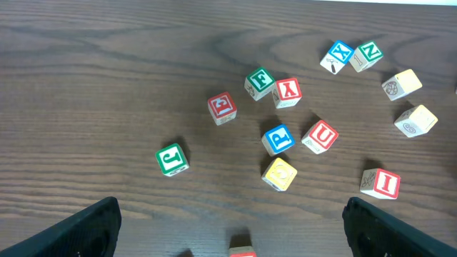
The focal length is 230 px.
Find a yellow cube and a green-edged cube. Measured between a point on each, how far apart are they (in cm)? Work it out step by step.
Yellow cube: pixel (278, 175), depth ≈ 28.3 cm
Green-edged cube: pixel (173, 163), depth ≈ 28.2 cm
Offset in the image plane ≈ 12.9 cm
Depth offset = 28.3 - 28.2 = 0.1 cm
Total distance = √(offset in the image plane² + depth offset²) = √(12.9² + 0.1²) = 12.9 cm
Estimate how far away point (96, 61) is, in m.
0.348
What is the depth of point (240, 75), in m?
0.351
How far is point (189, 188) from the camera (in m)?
0.304
